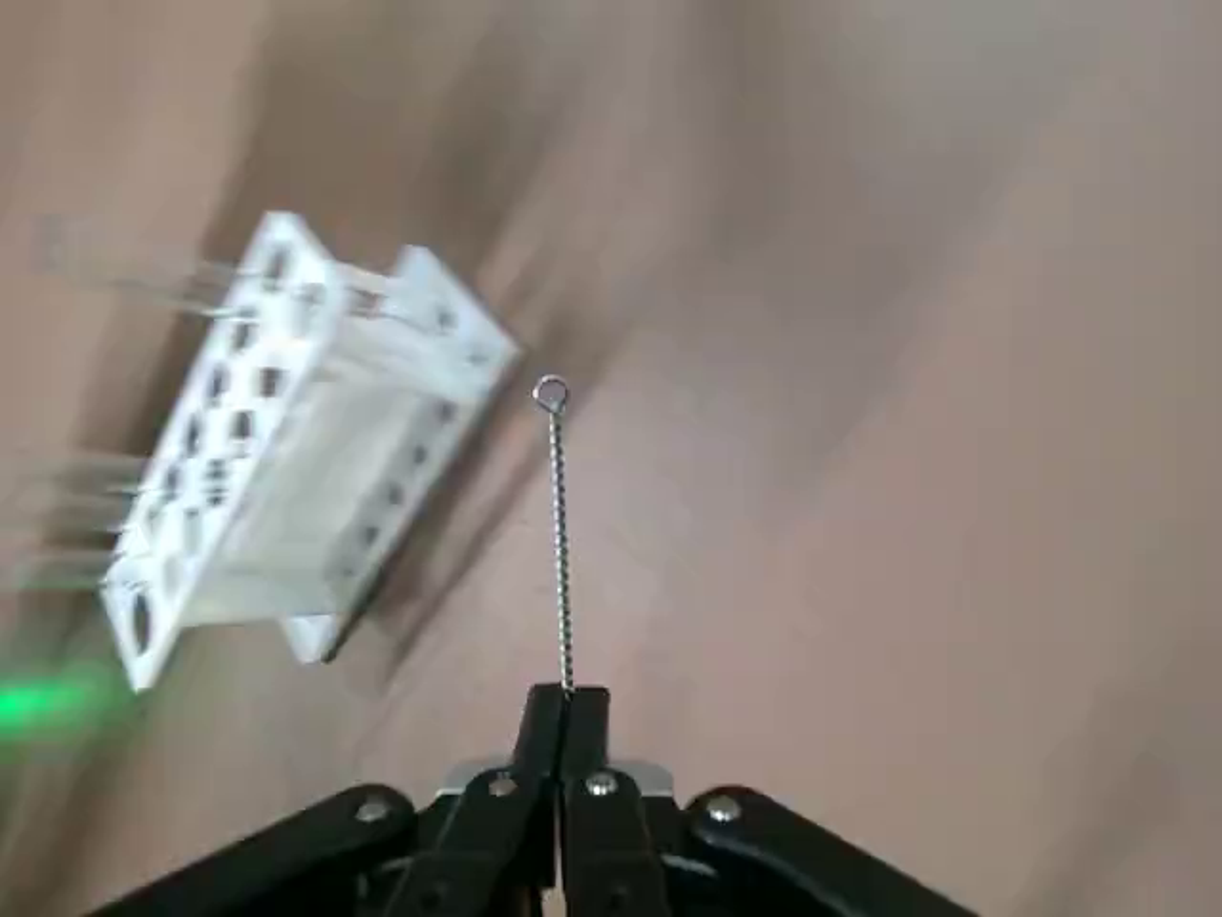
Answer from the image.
Q1. For a two-finger grasp, how wide is the white perforated rack (metres)? Number only.
A1. 0.118

Q2. Check the length of the white perforated rack. (in metres) Number only.
A2. 0.215

